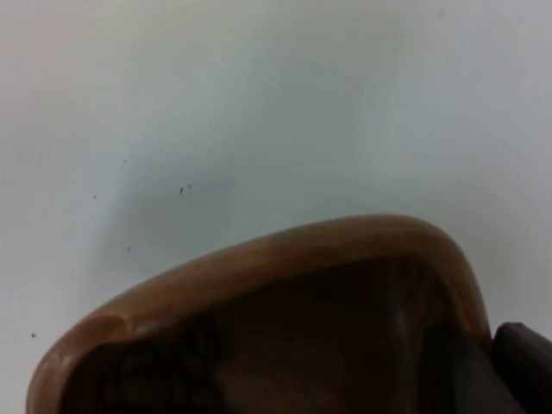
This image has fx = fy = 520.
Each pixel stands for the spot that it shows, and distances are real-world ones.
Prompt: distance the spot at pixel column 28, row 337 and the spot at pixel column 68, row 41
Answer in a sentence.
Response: The vector from the spot at pixel column 28, row 337 to the spot at pixel column 68, row 41 has a length of 100 mm.

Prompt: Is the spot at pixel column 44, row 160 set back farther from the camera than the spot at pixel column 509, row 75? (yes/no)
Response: no

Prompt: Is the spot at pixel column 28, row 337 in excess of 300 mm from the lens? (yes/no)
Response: no

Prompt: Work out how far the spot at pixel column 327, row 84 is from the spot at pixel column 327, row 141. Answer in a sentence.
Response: Between the spot at pixel column 327, row 84 and the spot at pixel column 327, row 141, the distance is 21 mm.

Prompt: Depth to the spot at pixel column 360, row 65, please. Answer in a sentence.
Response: From where the picture was taken, the spot at pixel column 360, row 65 is about 196 mm away.

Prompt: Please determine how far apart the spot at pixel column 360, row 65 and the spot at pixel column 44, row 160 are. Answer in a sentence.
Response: distance from the spot at pixel column 360, row 65 to the spot at pixel column 44, row 160 is roughly 117 mm

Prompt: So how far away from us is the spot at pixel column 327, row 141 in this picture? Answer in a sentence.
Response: The spot at pixel column 327, row 141 appears at a camera distance of 192 mm.

